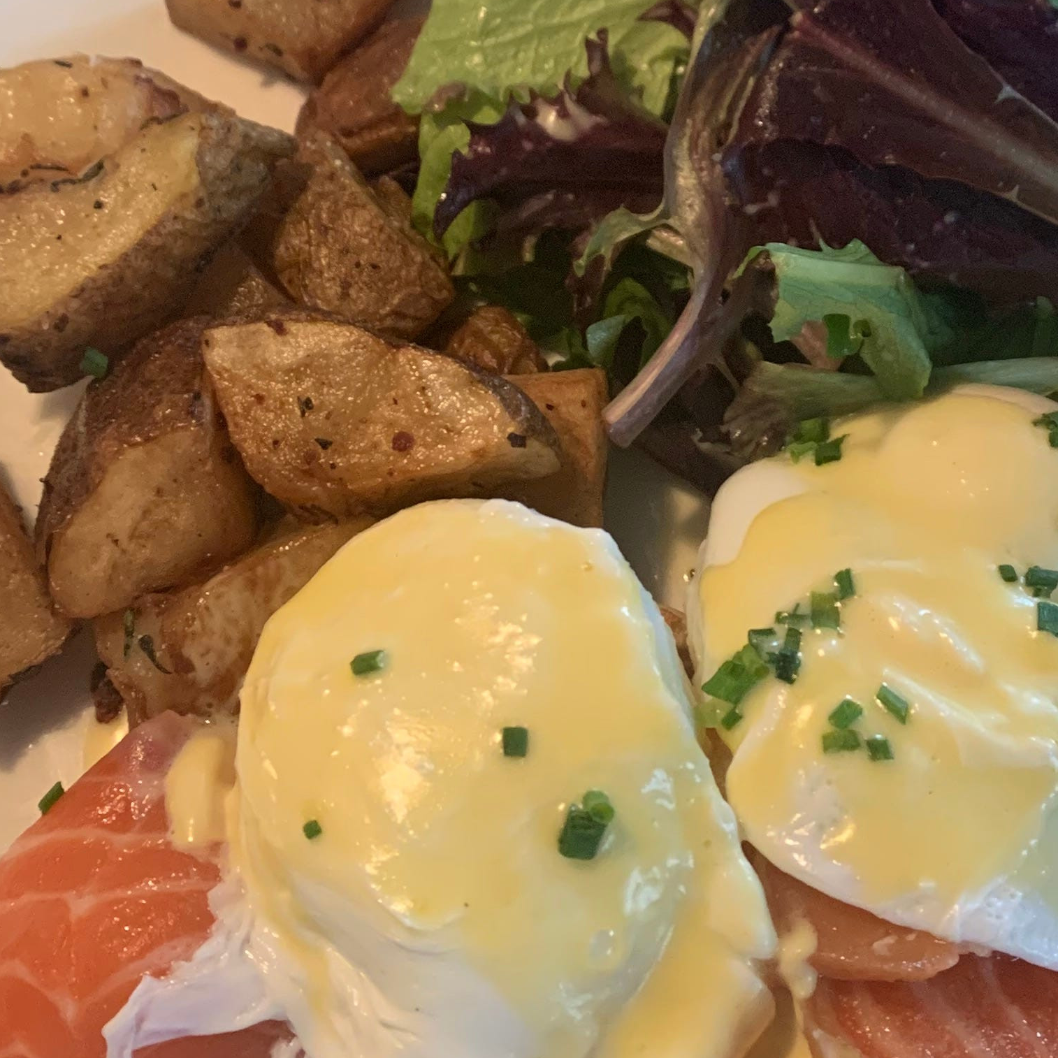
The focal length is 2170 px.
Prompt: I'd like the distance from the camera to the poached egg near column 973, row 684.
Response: approx. 25.2 centimetres

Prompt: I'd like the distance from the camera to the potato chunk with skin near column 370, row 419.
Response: approx. 26.8 centimetres

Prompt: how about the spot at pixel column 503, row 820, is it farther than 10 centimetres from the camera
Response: yes

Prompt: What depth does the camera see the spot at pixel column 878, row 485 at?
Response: approx. 27.1 centimetres

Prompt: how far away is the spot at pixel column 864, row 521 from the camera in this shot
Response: approx. 26.5 centimetres

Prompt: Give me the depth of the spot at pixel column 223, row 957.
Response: approx. 24.9 centimetres

